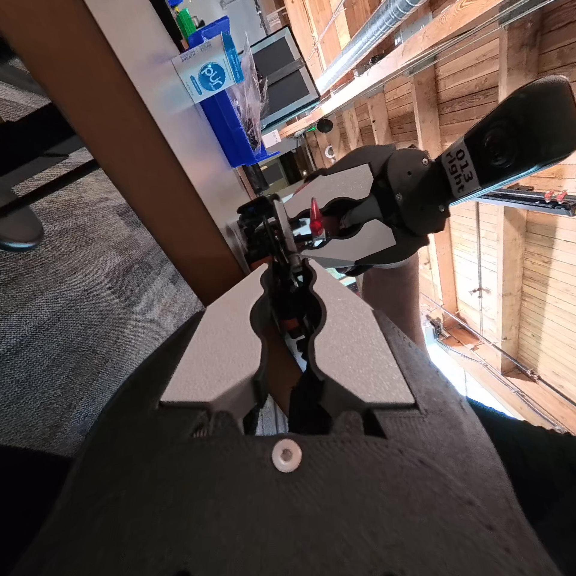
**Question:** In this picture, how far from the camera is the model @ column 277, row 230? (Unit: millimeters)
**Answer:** I'd say 147 millimeters.

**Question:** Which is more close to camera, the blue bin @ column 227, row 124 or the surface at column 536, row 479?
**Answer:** The surface at column 536, row 479 is closer to the camera.

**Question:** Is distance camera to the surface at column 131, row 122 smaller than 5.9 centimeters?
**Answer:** No.

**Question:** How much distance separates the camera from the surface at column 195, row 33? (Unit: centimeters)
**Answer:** Its depth is about 38.2 centimeters.

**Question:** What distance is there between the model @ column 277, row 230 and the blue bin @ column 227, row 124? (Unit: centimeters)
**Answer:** Somewhere around 41.8 centimeters.

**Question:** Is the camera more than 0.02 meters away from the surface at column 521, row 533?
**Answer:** Yes.

